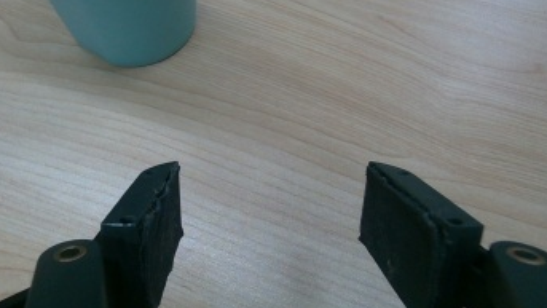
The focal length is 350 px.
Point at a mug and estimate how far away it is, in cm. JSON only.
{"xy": [126, 11], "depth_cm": 15.6}
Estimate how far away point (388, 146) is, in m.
0.171
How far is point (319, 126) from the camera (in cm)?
17.5
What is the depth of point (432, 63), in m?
0.198
